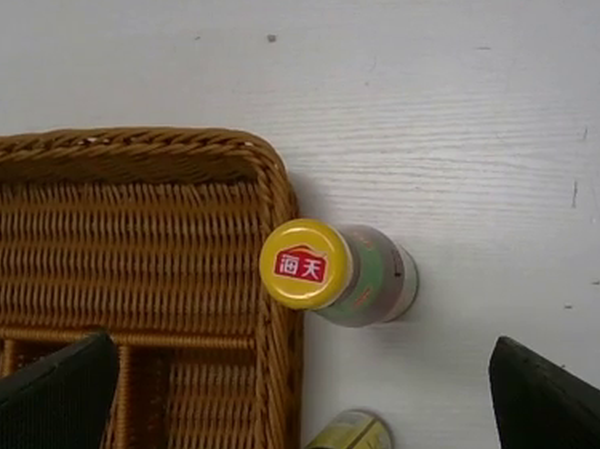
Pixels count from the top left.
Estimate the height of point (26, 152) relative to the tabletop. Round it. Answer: 6 cm.
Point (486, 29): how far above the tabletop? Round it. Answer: 0 cm.
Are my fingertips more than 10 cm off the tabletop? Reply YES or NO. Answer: YES.
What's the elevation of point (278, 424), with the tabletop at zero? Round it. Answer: 6 cm.
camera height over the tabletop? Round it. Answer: 40 cm.
